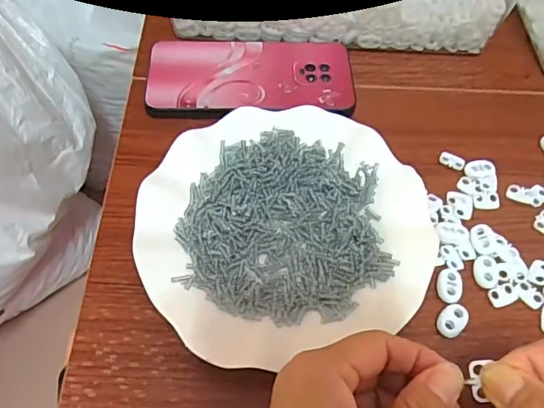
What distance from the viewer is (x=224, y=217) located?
323mm

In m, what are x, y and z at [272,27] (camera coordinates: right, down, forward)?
(0.001, -0.151, 0.420)

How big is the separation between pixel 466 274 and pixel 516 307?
3.5 cm

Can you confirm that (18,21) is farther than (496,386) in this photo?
Yes

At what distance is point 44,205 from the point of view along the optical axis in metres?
0.636

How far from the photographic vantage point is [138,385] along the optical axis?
0.281 meters

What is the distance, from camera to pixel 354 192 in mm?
339

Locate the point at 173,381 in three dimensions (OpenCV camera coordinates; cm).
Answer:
(-5.7, 10.2, 28.2)

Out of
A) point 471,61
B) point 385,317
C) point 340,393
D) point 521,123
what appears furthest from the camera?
point 471,61

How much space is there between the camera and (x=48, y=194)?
2.091 ft

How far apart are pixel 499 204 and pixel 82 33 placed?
602mm

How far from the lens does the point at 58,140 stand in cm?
61.4

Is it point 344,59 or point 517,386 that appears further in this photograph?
point 344,59

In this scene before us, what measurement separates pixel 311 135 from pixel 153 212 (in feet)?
0.415

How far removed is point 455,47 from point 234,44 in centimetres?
19.1

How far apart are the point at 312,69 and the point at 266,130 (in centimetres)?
8.0

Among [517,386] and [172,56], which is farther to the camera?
[172,56]

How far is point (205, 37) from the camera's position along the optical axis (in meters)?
0.429

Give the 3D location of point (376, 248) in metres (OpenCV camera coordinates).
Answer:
(0.067, 0.028, 0.314)

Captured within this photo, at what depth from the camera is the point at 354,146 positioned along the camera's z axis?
353mm

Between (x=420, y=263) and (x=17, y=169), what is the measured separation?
1.621ft

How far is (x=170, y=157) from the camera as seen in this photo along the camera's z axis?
33.8 centimetres

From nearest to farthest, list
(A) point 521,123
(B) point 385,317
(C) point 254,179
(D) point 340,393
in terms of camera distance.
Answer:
(D) point 340,393 → (B) point 385,317 → (C) point 254,179 → (A) point 521,123
